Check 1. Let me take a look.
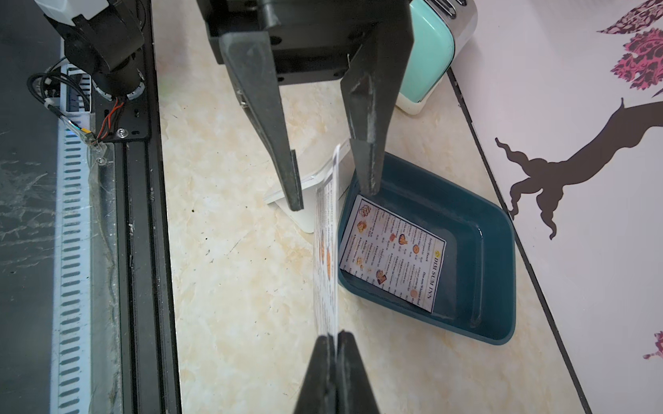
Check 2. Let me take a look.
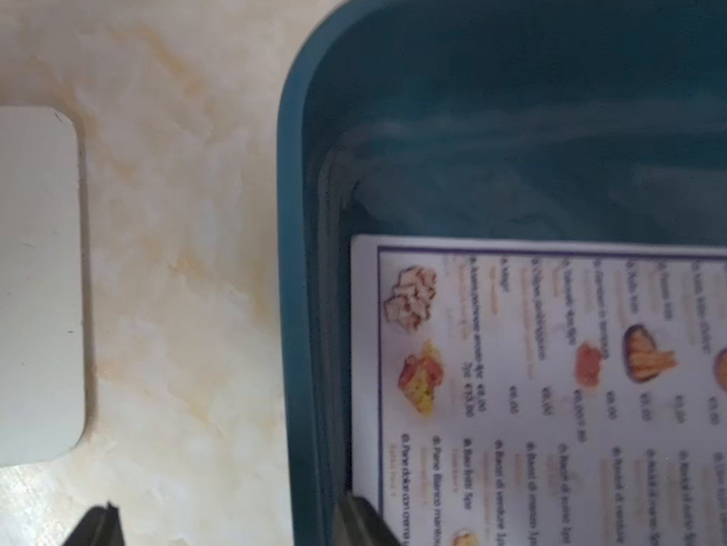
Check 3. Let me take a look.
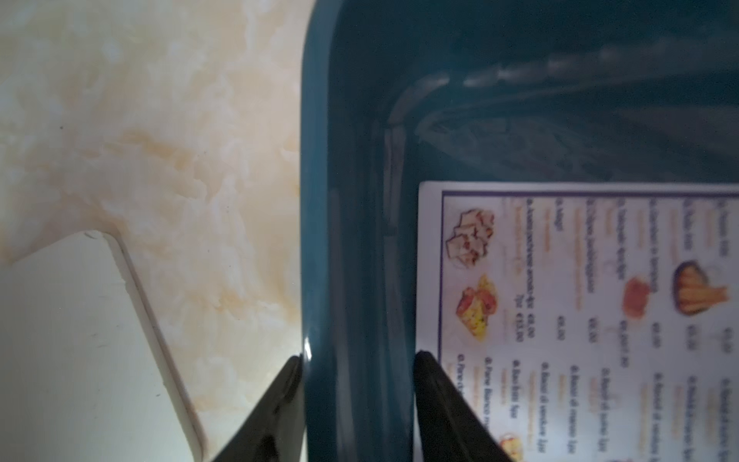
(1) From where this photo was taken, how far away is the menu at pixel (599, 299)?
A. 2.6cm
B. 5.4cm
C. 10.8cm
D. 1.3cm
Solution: C
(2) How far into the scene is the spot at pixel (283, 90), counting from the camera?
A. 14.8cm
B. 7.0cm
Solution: A
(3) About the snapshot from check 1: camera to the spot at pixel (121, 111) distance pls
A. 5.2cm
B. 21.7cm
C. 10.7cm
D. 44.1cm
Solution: D
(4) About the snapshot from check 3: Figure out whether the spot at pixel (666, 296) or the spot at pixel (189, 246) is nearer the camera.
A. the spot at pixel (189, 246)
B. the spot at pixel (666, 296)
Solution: B
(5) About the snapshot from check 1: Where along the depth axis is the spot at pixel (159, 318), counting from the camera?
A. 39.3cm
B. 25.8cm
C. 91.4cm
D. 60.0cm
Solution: A
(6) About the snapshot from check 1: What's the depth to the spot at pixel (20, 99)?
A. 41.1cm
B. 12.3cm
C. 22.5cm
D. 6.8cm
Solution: A
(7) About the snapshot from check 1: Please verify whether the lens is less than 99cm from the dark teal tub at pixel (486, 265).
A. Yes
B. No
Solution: A
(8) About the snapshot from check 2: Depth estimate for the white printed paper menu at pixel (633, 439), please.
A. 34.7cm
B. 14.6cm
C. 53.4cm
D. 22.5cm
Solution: D
